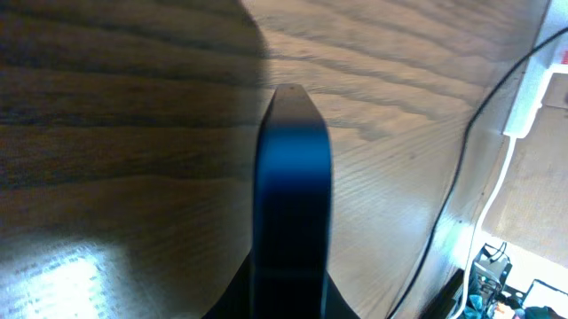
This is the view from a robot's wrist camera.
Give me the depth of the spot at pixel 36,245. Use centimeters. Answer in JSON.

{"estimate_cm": 7.3}

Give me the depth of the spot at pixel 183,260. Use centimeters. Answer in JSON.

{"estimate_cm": 10.6}

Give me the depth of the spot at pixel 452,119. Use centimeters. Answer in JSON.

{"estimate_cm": 26.0}

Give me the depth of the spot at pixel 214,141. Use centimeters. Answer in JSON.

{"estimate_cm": 9.9}

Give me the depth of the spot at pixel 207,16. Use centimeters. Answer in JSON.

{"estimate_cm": 8.4}

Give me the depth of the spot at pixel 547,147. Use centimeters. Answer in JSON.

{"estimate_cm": 68.3}

